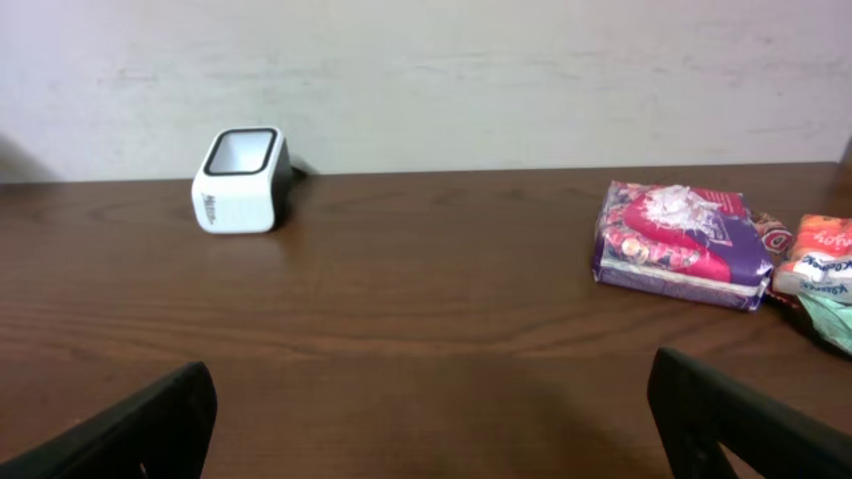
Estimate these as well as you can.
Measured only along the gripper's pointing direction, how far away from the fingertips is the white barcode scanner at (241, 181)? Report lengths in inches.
14.1 in.

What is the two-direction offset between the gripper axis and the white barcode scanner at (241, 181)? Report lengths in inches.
Left: 7.5 in; down: 2.4 in.

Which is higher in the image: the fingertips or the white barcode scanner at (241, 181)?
The white barcode scanner at (241, 181).

